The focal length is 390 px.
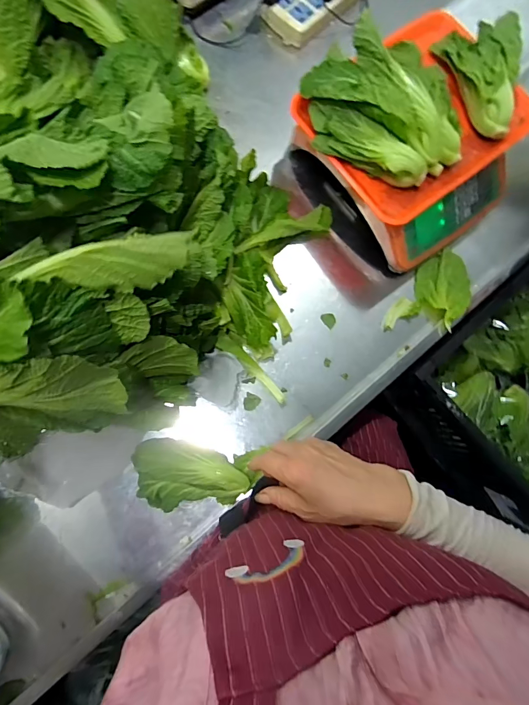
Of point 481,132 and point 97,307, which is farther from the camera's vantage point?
point 481,132

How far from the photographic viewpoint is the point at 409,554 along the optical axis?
28.4 cm

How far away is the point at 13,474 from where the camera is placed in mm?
535

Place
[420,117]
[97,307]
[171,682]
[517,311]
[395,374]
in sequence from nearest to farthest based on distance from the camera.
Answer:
[171,682]
[97,307]
[420,117]
[395,374]
[517,311]

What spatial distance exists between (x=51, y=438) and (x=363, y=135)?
58.4cm

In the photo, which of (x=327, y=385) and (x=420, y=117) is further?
(x=327, y=385)

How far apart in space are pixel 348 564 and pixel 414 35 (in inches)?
27.27

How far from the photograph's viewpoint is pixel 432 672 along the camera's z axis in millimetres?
204

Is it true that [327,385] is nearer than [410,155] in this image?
No

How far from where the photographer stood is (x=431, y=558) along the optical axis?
0.28 m

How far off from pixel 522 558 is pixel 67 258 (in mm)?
494

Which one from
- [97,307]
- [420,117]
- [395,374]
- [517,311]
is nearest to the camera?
[97,307]

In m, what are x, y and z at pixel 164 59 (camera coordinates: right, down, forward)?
(-0.144, -0.422, 0.556)

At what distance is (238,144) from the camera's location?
64.7 centimetres

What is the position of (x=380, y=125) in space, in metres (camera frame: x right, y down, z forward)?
(0.149, -0.293, 0.498)

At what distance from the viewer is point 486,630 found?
0.734 feet

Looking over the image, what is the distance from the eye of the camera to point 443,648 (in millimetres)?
215

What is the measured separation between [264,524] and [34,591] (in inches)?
14.88

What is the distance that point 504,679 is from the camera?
199 millimetres

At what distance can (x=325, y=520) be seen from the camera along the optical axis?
1.187 feet

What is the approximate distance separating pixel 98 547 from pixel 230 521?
0.21m

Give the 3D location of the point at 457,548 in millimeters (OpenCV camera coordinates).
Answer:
(172, 176, 345)

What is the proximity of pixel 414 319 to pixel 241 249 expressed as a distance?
0.29 m
